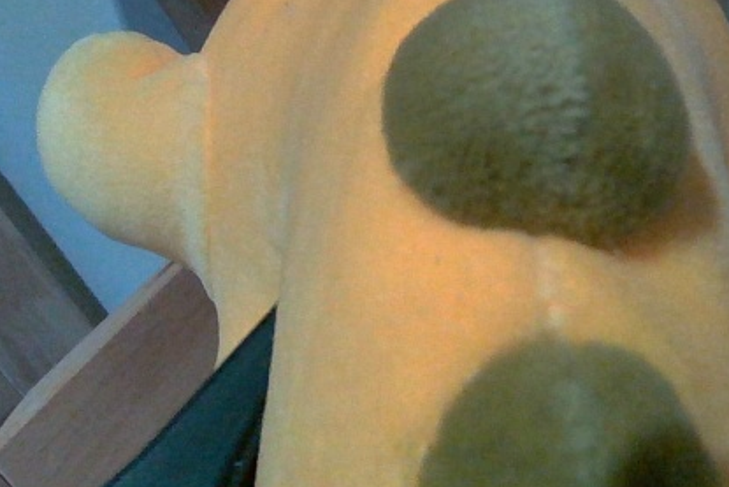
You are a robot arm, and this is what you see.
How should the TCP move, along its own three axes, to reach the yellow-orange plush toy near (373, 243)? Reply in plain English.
Looks like 0.011 metres to the left, 0.031 metres up and 0.026 metres back.

